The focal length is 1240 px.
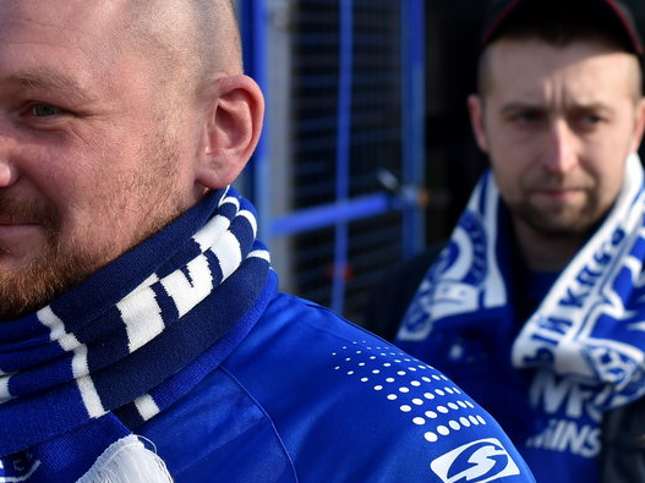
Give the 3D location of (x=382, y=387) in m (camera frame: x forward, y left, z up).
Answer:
(1.20, -0.06, -0.14)

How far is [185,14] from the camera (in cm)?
135

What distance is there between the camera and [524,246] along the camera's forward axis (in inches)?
94.8

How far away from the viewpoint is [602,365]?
1.93 meters

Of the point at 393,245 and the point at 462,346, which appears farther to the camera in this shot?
the point at 393,245

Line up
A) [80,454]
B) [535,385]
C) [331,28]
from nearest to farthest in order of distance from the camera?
[80,454] → [535,385] → [331,28]

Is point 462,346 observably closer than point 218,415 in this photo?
No

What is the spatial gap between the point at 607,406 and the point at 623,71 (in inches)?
27.9

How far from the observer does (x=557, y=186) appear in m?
2.30

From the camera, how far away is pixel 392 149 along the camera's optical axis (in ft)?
18.1

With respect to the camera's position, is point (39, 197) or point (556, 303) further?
point (556, 303)

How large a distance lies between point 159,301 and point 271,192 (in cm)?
387

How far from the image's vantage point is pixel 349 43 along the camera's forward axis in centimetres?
496

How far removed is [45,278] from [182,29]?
1.03 ft

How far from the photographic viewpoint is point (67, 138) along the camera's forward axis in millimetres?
1245

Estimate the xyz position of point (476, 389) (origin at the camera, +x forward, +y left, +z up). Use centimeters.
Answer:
(213, -26, -25)

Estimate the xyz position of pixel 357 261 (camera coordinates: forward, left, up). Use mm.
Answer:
(5462, -155, -85)

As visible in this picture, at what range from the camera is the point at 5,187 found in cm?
124

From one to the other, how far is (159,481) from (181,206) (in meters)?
0.35

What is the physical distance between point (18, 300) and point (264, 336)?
0.25 metres

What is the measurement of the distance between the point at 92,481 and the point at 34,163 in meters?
0.33

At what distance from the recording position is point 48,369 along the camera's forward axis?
1.20 meters

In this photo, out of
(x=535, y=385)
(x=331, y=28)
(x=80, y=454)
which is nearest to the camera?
(x=80, y=454)
